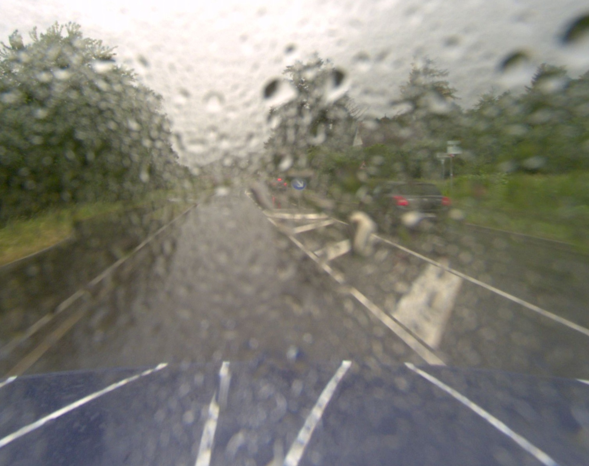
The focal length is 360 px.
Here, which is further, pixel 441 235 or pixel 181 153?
pixel 181 153

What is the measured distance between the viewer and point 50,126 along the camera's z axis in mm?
18059

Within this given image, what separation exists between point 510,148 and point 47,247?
48675 mm

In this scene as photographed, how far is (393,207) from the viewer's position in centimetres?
1026

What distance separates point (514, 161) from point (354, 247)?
4372cm

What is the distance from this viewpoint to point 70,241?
8.69m

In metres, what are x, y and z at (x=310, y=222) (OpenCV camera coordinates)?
(0.49, -0.46, 14.00)

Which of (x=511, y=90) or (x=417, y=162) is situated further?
(x=511, y=90)

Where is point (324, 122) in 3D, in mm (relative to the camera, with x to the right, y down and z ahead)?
(4410, -17714, 56851)

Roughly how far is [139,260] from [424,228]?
713 centimetres

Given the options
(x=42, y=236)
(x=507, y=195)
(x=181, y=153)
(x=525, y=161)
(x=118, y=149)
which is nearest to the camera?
(x=42, y=236)

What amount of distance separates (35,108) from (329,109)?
44.4m

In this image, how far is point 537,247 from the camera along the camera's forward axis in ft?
32.5

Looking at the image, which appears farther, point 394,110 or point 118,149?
point 394,110

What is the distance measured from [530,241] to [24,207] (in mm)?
25889

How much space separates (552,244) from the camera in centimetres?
983

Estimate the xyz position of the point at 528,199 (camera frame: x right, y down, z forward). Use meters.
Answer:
(9.42, -1.56, 16.96)

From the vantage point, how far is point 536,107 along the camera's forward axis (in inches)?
3024

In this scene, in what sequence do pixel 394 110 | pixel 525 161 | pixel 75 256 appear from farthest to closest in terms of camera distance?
pixel 394 110
pixel 525 161
pixel 75 256

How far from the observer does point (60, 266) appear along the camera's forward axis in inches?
246

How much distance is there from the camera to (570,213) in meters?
14.8

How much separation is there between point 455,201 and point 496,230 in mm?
2512

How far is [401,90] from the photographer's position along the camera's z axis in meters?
71.9
